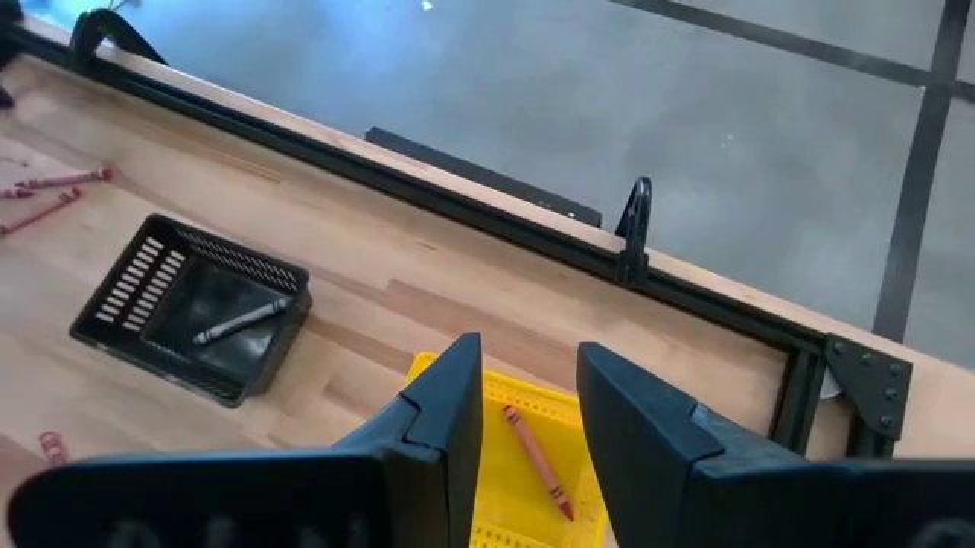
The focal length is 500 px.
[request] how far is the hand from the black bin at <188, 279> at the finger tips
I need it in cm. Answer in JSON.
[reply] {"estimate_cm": 43.5}
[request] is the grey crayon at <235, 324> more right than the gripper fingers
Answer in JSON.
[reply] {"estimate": false}
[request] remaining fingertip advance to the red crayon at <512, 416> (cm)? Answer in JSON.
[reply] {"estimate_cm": 22.3}
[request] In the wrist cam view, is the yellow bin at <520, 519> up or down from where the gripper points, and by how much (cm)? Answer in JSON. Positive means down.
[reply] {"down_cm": 23.9}
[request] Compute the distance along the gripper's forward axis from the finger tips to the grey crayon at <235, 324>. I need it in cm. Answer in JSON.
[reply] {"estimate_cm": 27.9}
